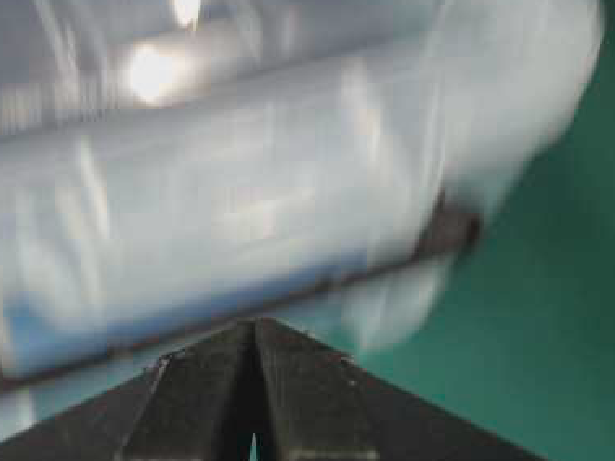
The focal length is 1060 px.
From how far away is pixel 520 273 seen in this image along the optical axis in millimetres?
394

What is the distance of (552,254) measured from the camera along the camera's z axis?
0.399 metres

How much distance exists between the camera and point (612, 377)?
38.1 centimetres

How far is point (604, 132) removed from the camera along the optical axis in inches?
16.77

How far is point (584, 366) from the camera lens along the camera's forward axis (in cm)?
38.2

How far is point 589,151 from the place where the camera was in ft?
1.382

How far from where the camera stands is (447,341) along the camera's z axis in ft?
1.246

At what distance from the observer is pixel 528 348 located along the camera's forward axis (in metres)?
0.383
